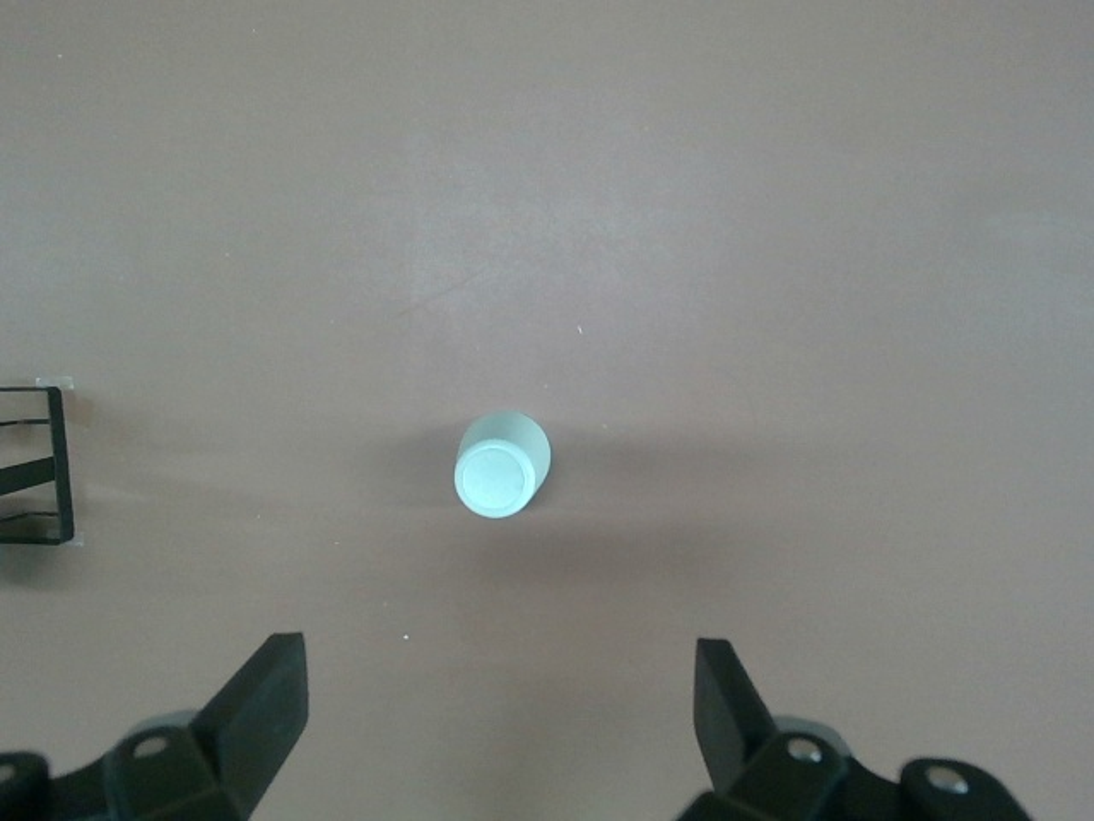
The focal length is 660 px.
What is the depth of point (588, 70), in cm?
49.9
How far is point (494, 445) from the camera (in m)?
0.457
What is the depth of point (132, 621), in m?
0.566
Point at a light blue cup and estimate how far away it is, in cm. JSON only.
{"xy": [503, 462], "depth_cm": 45.9}
